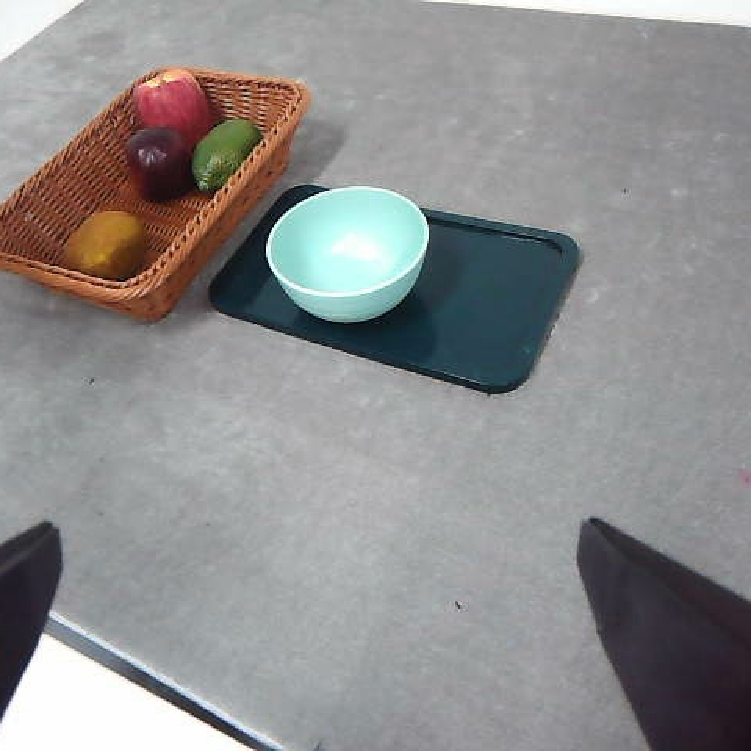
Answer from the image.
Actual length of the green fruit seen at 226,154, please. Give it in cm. 7.5 cm
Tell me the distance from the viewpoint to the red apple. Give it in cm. 65.1 cm
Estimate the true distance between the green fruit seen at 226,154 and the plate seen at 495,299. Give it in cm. 26.7 cm
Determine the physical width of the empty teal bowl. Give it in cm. 12.0 cm
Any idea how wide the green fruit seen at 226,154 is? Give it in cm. 4.2 cm
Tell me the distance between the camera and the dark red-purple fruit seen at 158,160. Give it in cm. 62.2 cm
